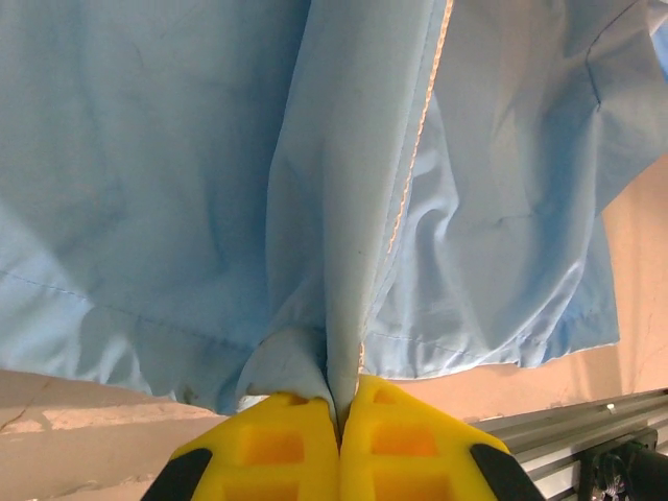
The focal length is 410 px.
- Judging from the image, how far is point (150,219) from point (38,408)?
A: 0.021 m B: 0.068 m C: 0.038 m
- B
- Using depth, how far is point (81,218) from point (548,309)?
A: 0.298 m B: 0.436 m C: 0.637 m
- A
- How much larger is the depth of point (81,218) than that of point (304,279)?
- 0.022 m
- Point (128,333) — depth?
A: 0.405 m B: 0.284 m C: 0.199 m D: 0.139 m
- D
